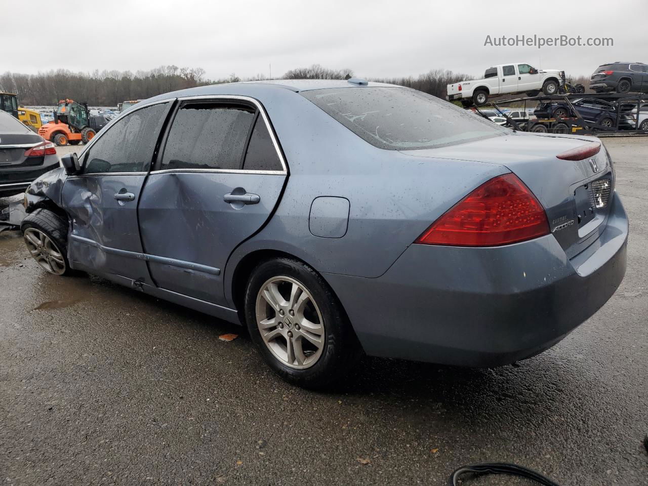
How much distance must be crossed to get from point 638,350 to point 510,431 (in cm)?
126

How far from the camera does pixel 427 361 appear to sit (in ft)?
7.35

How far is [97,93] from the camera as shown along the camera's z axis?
74.4 metres

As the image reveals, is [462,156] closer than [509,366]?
Yes

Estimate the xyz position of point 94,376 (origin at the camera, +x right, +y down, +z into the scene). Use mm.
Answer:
(-1279, 743, 2939)

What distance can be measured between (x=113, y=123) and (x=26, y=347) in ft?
5.46

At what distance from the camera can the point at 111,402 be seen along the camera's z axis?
266 centimetres

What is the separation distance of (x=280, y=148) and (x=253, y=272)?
0.65 m

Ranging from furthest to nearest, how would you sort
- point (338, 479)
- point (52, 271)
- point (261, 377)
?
point (52, 271)
point (261, 377)
point (338, 479)

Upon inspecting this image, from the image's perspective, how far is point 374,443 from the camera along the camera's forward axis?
7.39 feet

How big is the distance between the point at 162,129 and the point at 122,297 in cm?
160

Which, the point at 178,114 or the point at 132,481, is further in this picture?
the point at 178,114

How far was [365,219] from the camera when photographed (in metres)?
2.19

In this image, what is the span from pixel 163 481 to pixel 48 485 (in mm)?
448

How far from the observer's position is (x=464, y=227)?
1990 mm

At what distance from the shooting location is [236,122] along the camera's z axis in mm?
2930

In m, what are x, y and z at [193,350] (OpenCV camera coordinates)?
(-0.80, 0.66, 3.25)

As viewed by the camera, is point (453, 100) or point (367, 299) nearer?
point (367, 299)

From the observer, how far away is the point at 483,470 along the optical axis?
204 cm

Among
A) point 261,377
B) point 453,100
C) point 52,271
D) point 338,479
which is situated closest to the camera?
point 338,479

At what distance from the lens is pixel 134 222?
340 cm

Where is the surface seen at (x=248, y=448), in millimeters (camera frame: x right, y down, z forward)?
(-323, 879, 2254)

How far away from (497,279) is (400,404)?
92 cm
